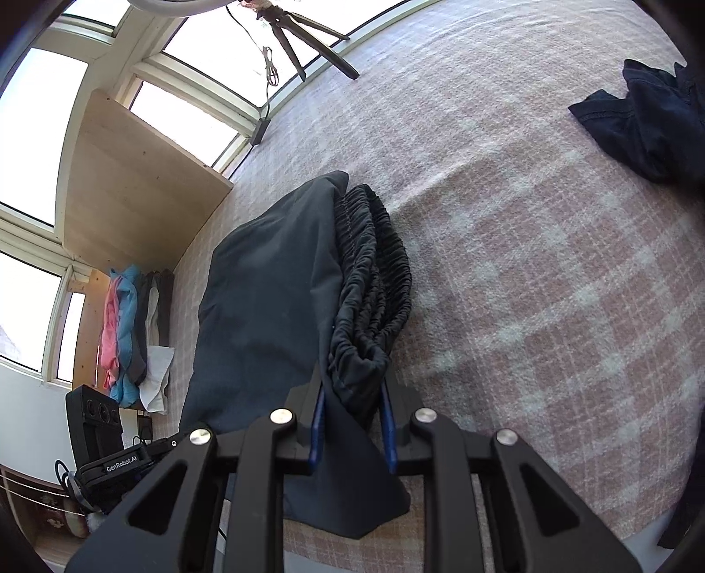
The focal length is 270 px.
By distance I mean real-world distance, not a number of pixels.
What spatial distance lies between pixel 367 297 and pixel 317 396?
5.4cm

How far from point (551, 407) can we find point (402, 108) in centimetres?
26.9

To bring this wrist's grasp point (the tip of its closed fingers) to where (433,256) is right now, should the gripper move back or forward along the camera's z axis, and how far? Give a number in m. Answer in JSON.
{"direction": "forward", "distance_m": 0.030}

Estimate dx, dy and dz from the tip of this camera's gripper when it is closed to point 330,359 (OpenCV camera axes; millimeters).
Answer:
(-10, -10, -21)

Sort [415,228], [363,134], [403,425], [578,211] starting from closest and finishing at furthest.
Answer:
[403,425] → [578,211] → [415,228] → [363,134]

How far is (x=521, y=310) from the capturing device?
0.12 m

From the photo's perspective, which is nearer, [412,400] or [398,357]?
[412,400]

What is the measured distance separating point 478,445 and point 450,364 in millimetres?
71

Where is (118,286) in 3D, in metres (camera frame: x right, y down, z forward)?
(-0.496, -0.015, 0.421)

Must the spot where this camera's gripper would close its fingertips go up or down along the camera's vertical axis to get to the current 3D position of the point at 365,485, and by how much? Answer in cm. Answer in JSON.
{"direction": "down", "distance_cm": 4.5}

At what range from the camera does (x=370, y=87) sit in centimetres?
26.7

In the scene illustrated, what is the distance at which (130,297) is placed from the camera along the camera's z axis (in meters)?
0.41

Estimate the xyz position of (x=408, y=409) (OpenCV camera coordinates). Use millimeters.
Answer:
(18, 38, 82)

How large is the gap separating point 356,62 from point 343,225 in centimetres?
36.5

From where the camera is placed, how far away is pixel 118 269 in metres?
0.57

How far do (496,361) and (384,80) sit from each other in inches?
12.65

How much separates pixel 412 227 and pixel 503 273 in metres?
0.07

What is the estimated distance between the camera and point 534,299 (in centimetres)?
11.5

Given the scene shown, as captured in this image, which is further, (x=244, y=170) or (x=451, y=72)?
(x=244, y=170)

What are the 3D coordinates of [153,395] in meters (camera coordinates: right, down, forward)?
(-0.391, 0.199, 0.403)

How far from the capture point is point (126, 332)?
0.39m

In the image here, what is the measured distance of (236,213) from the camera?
0.39 m

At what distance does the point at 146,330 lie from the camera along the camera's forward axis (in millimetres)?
442

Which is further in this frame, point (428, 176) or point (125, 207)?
point (125, 207)

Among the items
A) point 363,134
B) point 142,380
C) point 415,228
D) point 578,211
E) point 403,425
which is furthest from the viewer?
point 142,380

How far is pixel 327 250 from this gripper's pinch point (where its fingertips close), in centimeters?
6.2

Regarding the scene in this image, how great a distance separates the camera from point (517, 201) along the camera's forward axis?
132mm
